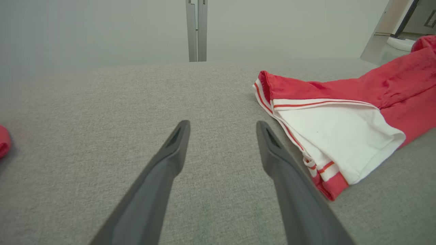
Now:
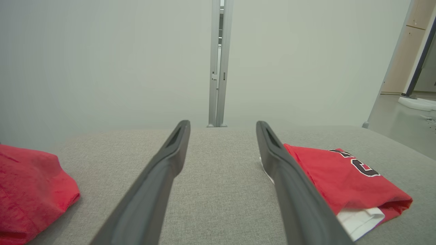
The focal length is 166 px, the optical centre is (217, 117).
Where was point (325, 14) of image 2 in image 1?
out of view
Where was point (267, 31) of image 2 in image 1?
out of view
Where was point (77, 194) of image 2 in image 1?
[3, 143]
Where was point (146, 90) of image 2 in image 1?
[105, 21]
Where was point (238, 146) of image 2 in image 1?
[225, 77]
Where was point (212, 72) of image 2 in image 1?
out of view
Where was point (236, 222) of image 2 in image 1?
[225, 161]
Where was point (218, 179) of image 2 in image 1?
[200, 114]
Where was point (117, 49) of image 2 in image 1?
out of view
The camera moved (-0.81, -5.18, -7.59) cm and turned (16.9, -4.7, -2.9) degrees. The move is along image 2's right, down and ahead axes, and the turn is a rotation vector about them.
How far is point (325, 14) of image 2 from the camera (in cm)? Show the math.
Same point in image 1: out of view, so can't triangulate
Estimated depth ~ 73.7 cm
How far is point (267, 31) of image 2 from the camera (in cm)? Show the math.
Same point in image 1: out of view, so can't triangulate
Estimated depth ~ 73.2 cm
